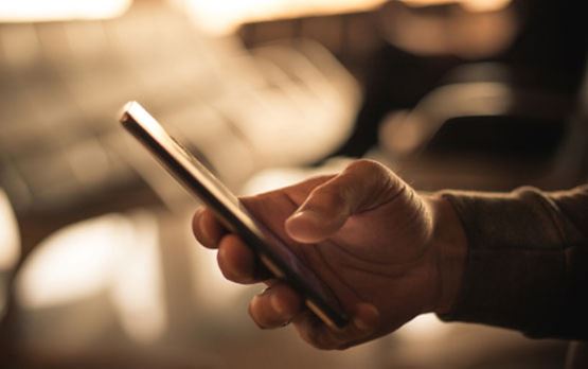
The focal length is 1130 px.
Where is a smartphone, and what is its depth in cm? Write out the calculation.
Position in the image: (234, 214)
Endpoints: (124, 108), (344, 324)
Span in pixels = sqrt((344 - 124)^2 + (324 - 108)^2) = 308 px
True span: about 14.8 cm
Depth = focal length * true span / span in pixels = 1130 * 14.8 / 308 = 54.3 cm
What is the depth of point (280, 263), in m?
0.545
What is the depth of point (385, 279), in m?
0.620
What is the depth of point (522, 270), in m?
0.645
